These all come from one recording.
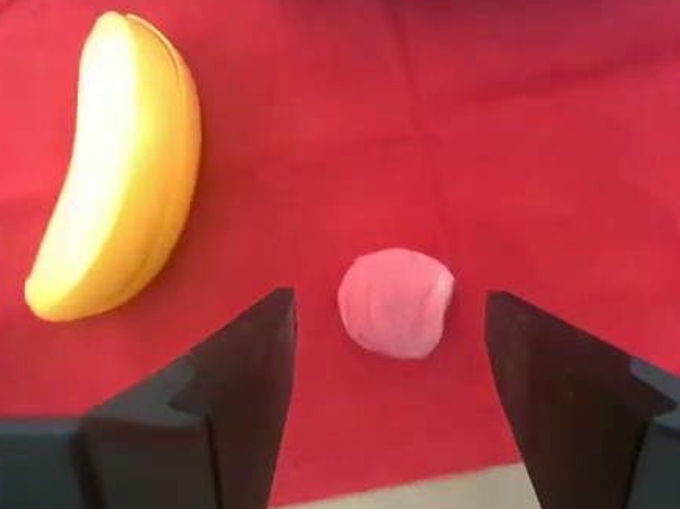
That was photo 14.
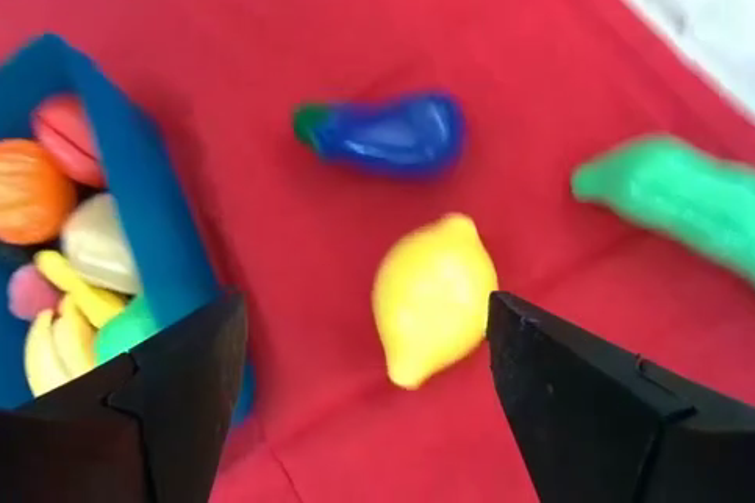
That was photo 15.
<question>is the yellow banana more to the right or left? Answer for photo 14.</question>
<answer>left</answer>
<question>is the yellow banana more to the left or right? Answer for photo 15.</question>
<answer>left</answer>
